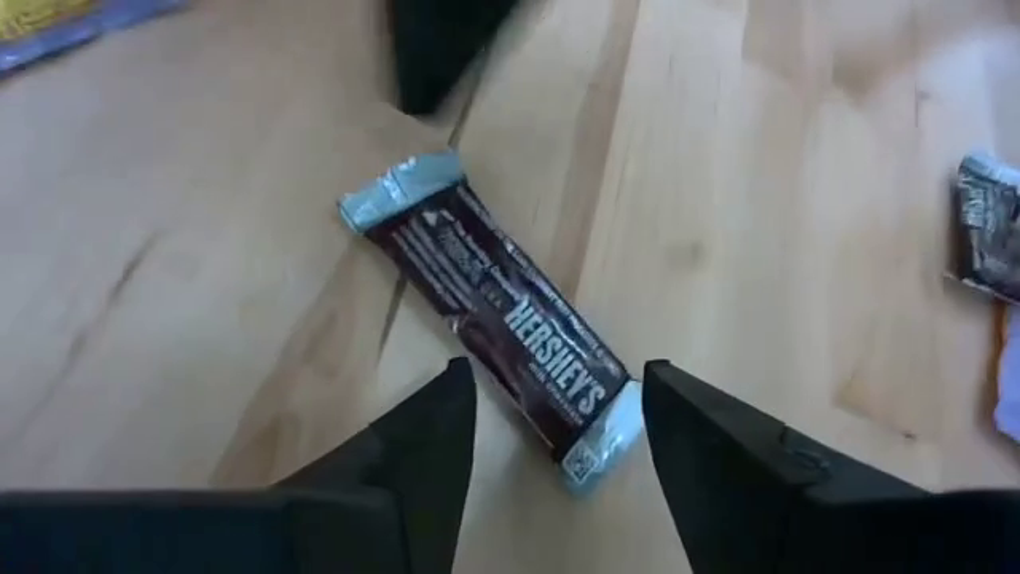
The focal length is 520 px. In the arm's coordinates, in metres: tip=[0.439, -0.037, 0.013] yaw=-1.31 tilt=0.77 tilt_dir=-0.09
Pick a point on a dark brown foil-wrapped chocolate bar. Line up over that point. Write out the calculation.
Dark brown foil-wrapped chocolate bar: pixel (419, 214)
Going straight down, the gripper lands at: (539, 392)
Offset right in the picture ≈ -0.031 m
Offset up in the picture ≈ 0.041 m
Picture right, in the arm's axes = (cos(yaw), sin(yaw)) = (cos(-1.31), sin(-1.31)) = (0.258, -0.966)
Picture up, in the arm's axes = (-sin(yaw), cos(yaw)) = (0.966, 0.258)
Move = offset right · picture right + offset up · picture up = -0.031 · (0.258, -0.966) + 0.041 · (0.966, 0.258) = (0.032, 0.041) m
Target = tip + move = (0.439, -0.037) + (0.032, 0.041) = (0.471, 0.004) m
Distance to move = √(0.032² + 0.041²) = 0.052 m
Lined up already (within 0.02 m)? 0.052 ≥ 0.02, so no
